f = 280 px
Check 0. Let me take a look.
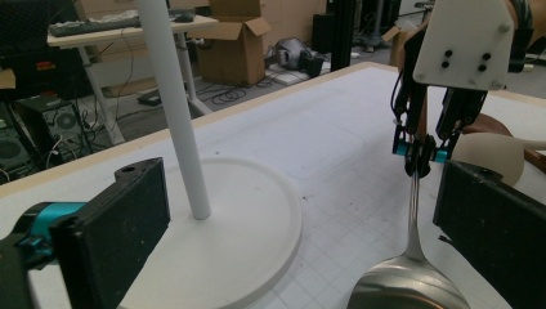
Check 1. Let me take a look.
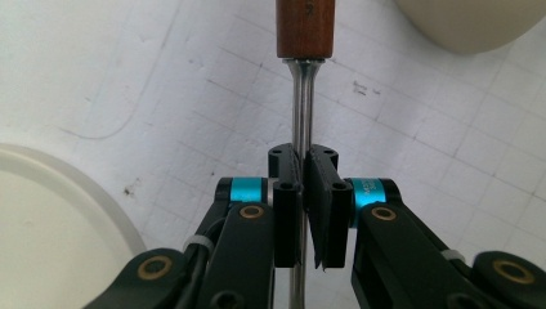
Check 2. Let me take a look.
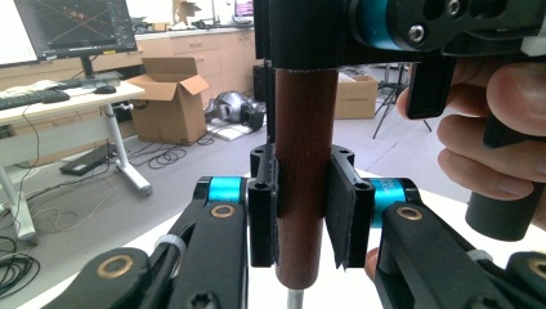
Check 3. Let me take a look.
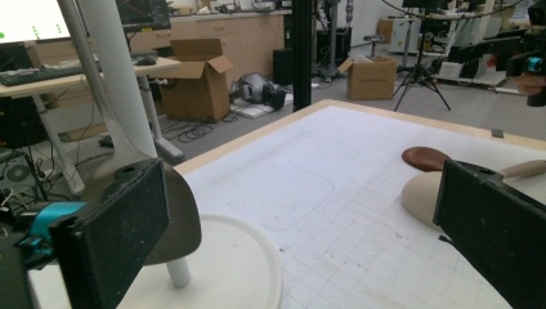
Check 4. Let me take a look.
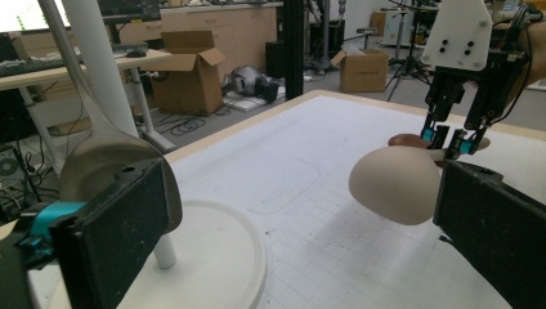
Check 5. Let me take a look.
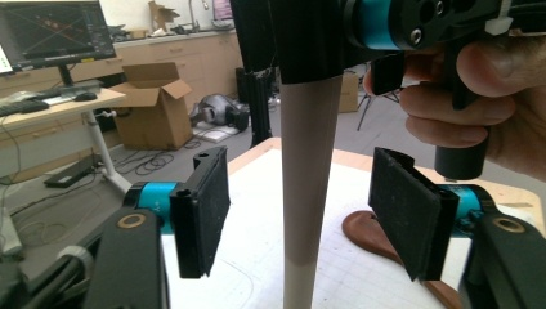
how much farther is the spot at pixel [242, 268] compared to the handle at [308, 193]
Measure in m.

~0.28 metres

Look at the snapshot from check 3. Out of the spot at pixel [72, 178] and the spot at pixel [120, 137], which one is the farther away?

the spot at pixel [72, 178]

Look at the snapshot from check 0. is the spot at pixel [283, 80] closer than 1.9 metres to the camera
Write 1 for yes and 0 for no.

0

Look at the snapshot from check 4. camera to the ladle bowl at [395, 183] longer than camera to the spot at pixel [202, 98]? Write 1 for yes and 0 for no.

0

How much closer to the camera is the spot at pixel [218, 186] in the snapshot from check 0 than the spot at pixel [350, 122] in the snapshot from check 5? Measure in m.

2.25 metres

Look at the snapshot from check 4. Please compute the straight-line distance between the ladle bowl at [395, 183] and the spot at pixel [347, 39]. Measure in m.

~4.88 metres

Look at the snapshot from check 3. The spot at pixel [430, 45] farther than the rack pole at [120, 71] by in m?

~4.05 metres

